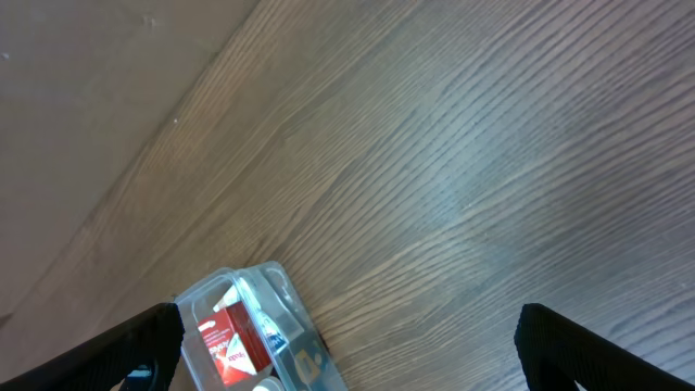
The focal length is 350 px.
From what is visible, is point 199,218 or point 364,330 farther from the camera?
point 199,218

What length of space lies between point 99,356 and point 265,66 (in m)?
0.45

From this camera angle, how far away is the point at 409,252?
1.327 feet

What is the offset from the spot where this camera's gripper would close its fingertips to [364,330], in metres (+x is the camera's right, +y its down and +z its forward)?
(0.025, 0.134, 0.341)

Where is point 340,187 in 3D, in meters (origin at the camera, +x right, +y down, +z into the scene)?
(-0.005, -0.008, 0.436)

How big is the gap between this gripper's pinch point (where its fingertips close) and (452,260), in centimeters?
31.5

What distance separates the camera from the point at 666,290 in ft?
1.01

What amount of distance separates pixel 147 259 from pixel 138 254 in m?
0.02

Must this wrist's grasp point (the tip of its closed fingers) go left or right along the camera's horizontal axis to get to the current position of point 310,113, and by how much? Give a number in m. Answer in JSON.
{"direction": "left", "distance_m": 0.043}

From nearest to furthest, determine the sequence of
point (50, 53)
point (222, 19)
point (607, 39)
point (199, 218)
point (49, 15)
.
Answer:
point (607, 39) → point (49, 15) → point (50, 53) → point (222, 19) → point (199, 218)

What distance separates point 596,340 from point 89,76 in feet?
1.78

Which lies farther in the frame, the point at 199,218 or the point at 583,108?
the point at 199,218

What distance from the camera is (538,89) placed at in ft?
1.11

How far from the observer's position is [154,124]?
558 mm

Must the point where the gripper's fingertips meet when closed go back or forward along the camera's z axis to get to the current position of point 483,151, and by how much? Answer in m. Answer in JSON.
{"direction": "forward", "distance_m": 0.268}

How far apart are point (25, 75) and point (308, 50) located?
320 mm

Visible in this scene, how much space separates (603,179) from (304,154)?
0.32 meters

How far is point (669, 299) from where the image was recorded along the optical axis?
1.009 feet

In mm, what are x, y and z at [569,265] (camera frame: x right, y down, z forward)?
(218, 69, 338)

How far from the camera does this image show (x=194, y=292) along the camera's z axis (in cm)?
41.5

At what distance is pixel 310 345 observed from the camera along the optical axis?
0.45 metres

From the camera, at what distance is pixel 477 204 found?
0.37 meters

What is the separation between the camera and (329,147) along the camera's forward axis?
0.44 metres

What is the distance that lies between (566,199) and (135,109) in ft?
1.85

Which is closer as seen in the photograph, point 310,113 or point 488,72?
point 488,72

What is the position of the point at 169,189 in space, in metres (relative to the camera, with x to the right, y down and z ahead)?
(-0.280, -0.007, 0.564)

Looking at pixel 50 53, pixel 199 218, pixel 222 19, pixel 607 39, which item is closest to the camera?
pixel 607 39
